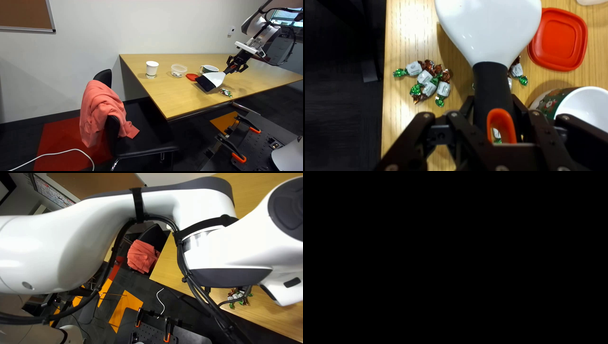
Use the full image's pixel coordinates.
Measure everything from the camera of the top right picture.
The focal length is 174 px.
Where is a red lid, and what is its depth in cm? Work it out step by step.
Position in the image: (559, 39)
Endpoints: (549, 69), (570, 12)
Apparent size = √((570 − 549)² + (69 − 12)²) = 61 px
True size ≈ 11.2 cm
Depth = focal length × true size ÷ apparent size = 174 × 11.2 ÷ 61 = 31.9 cm
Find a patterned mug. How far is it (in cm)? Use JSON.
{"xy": [551, 102], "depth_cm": 24.8}
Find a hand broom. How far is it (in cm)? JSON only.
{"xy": [489, 29], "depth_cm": 18.9}
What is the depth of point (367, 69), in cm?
93.5
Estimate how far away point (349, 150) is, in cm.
94.8
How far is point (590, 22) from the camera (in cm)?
35.0
